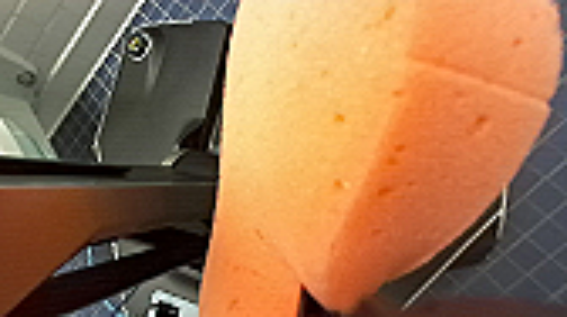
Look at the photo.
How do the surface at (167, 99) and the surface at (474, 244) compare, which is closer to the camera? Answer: the surface at (474, 244)
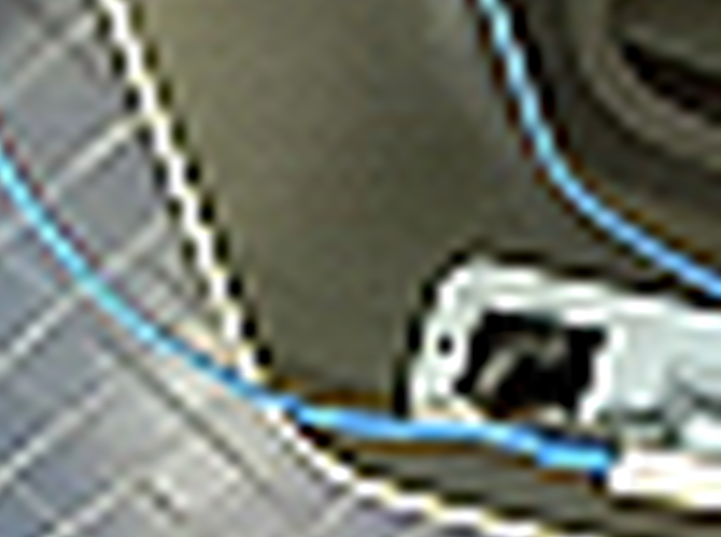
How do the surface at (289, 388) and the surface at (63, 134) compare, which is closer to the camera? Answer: the surface at (289, 388)
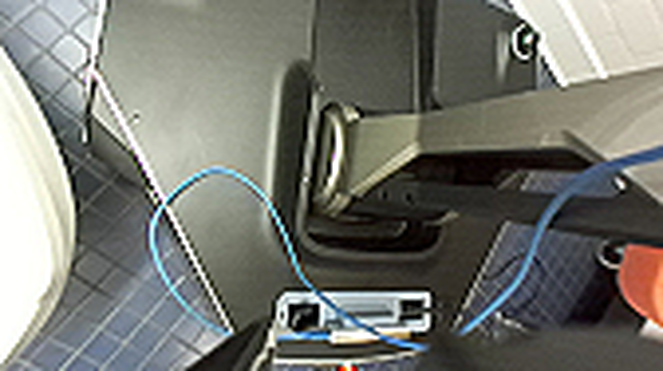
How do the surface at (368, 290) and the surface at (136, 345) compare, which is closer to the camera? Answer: the surface at (368, 290)
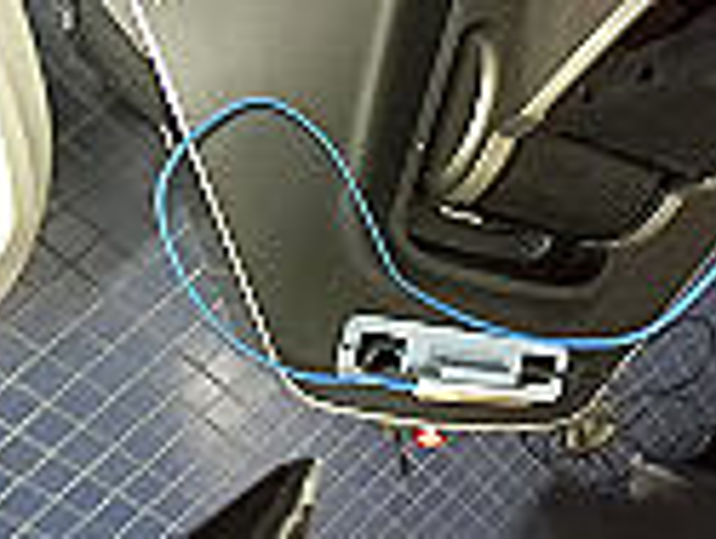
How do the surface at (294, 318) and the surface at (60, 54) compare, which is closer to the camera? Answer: the surface at (294, 318)
